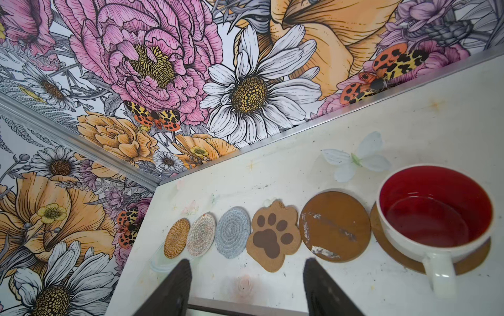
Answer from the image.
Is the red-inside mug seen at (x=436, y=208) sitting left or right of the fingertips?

right

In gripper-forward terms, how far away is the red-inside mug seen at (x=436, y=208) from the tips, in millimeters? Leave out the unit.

114

